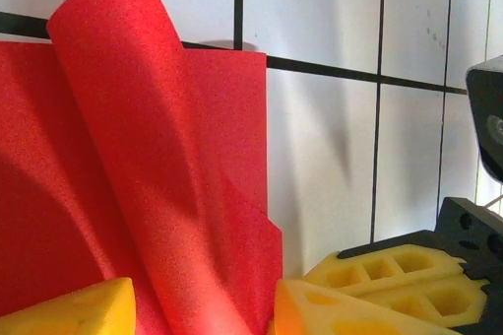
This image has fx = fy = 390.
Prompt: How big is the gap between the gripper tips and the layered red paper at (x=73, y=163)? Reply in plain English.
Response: Straight-line range from the fingertips to the layered red paper: 44 millimeters.

